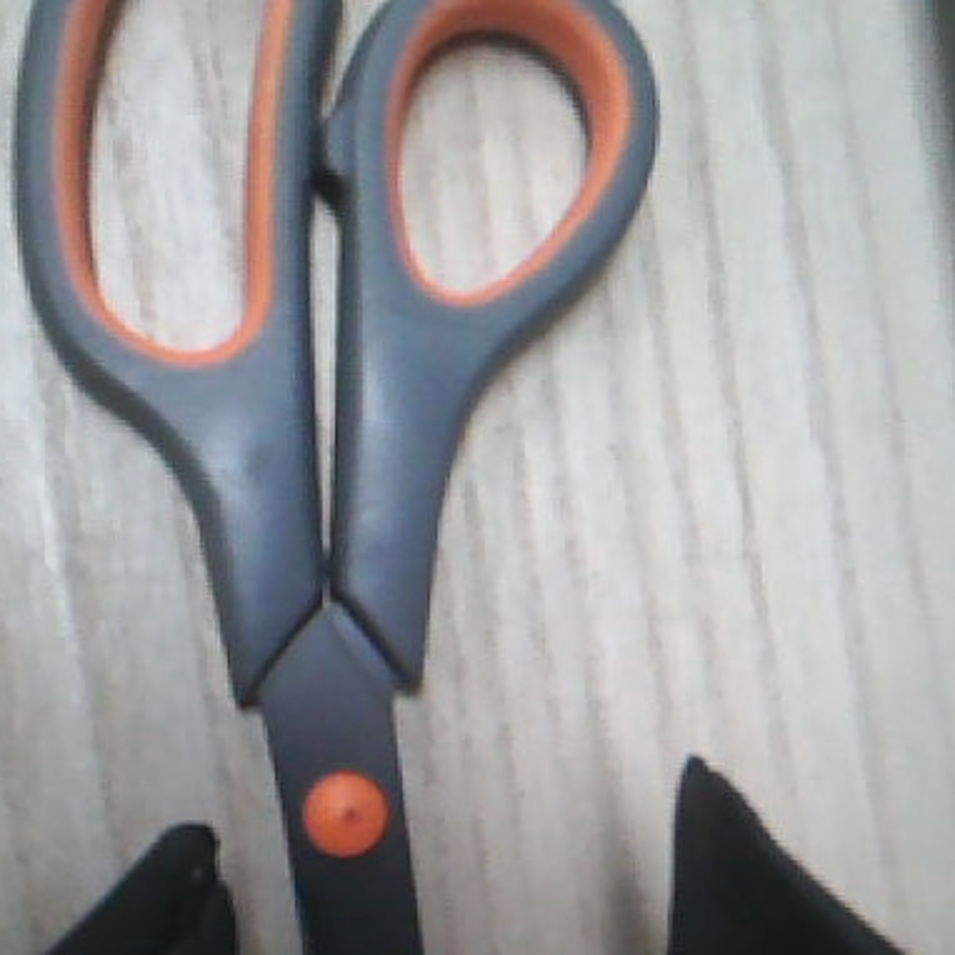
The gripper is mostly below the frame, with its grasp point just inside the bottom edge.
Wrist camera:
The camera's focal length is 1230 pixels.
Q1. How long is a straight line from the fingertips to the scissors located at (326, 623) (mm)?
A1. 43mm

